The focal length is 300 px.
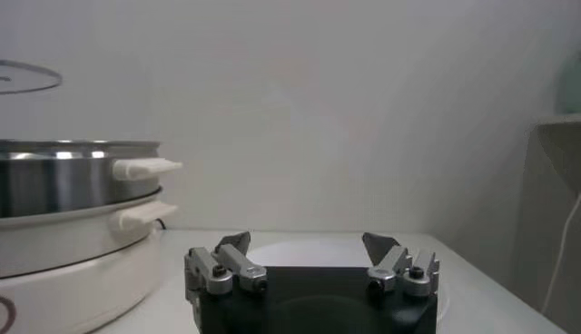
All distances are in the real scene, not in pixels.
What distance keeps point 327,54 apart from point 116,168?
1.751 feet

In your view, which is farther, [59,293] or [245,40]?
[245,40]

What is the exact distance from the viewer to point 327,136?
72.3 centimetres

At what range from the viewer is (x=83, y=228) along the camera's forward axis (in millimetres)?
316

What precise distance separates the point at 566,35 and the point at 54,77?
123.9cm

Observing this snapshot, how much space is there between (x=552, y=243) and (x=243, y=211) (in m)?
0.78

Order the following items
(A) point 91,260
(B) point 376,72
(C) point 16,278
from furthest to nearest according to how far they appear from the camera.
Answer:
(B) point 376,72, (A) point 91,260, (C) point 16,278

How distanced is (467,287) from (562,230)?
18.88 inches

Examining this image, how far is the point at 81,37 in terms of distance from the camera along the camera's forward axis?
73.2 centimetres

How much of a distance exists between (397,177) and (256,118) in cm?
37.3

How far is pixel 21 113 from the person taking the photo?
2.479 feet

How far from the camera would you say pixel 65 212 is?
299 millimetres

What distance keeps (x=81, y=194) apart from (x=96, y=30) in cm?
61.7

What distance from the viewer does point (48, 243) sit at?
29.6 centimetres

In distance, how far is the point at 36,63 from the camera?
744 millimetres

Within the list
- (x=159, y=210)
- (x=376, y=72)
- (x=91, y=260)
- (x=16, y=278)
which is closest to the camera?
(x=16, y=278)

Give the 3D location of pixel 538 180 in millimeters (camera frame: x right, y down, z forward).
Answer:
(600, 29, 722)

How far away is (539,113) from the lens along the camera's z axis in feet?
2.31

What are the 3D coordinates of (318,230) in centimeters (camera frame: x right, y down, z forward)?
(6.1, 15.5, 74.8)

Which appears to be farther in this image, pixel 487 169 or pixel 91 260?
pixel 487 169

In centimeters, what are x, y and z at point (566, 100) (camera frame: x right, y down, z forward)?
(63.8, -15.9, 68.9)

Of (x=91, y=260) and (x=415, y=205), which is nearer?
(x=91, y=260)

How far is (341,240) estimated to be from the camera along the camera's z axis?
0.69m
